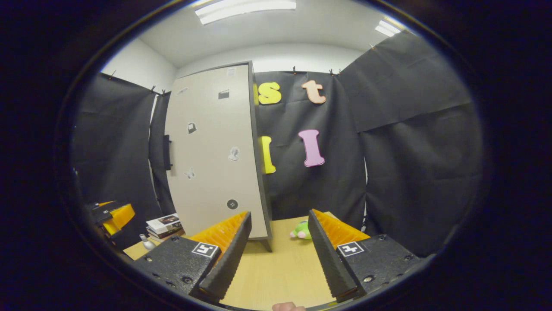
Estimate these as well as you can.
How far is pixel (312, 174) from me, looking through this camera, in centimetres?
107.2 centimetres
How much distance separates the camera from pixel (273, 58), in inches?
43.6 inches
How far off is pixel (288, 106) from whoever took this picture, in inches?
43.5 inches
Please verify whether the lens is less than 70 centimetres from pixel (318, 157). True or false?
false
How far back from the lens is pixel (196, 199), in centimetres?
45.5 centimetres
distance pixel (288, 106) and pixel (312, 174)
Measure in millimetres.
679 millimetres
